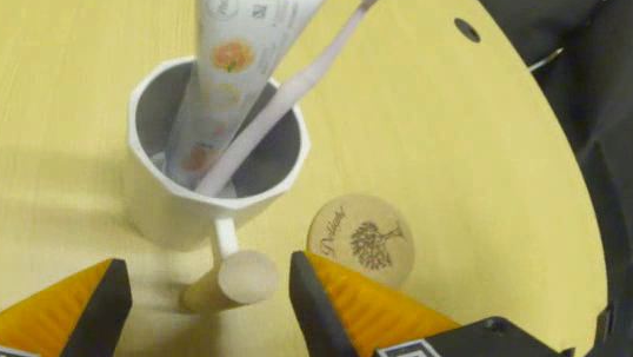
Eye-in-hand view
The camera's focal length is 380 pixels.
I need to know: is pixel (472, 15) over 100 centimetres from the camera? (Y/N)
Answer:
N.
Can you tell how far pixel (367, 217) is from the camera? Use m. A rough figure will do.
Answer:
I'd say 0.30 metres.
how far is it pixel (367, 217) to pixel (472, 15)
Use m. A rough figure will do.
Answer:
Just about 0.55 metres.
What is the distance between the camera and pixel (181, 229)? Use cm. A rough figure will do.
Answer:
I'd say 18 centimetres.
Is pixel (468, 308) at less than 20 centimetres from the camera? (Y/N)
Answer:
N.
